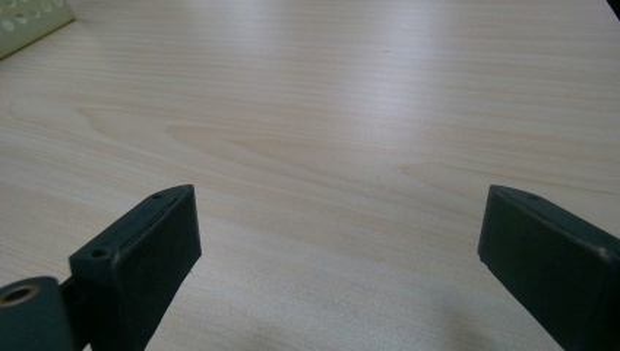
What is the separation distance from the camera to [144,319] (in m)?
0.06

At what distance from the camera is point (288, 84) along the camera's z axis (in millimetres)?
221

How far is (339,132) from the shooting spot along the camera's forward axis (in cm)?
18.0

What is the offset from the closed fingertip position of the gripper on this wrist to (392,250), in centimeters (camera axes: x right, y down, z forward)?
(2.5, 2.4, 1.6)

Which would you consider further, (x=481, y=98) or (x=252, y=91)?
(x=252, y=91)

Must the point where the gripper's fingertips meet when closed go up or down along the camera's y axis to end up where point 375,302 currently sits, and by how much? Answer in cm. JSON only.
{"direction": "down", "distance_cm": 4.0}

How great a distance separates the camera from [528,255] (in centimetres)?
7.1

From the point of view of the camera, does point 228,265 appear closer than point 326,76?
Yes

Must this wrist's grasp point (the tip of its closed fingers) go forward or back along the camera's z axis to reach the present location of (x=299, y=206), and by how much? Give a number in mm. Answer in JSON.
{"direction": "forward", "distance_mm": 36}

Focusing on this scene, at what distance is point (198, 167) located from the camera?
0.572 feet

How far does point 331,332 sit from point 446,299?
0.141ft

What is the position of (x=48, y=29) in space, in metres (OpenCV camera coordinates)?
(-0.281, -0.157, 0.340)

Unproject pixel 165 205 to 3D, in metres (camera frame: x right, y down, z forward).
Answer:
(-0.032, 0.007, 0.071)

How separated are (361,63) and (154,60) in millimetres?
176

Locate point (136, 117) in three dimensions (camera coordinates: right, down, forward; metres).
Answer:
(-0.117, -0.039, 0.214)

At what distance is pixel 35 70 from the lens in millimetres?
282

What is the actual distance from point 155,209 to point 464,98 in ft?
0.60

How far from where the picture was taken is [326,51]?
24.6 centimetres

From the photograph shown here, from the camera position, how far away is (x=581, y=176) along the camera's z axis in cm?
14.3

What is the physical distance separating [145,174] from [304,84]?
0.380 feet

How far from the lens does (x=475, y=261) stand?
0.12 meters

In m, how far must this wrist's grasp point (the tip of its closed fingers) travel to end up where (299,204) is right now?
0.04

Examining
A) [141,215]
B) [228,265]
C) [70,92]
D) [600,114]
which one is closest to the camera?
[141,215]

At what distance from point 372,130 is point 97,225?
0.490ft

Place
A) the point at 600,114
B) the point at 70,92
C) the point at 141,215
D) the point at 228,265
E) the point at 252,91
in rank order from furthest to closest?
the point at 70,92 > the point at 252,91 > the point at 600,114 > the point at 228,265 > the point at 141,215

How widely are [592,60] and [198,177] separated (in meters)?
0.25

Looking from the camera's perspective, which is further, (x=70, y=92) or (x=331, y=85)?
(x=70, y=92)
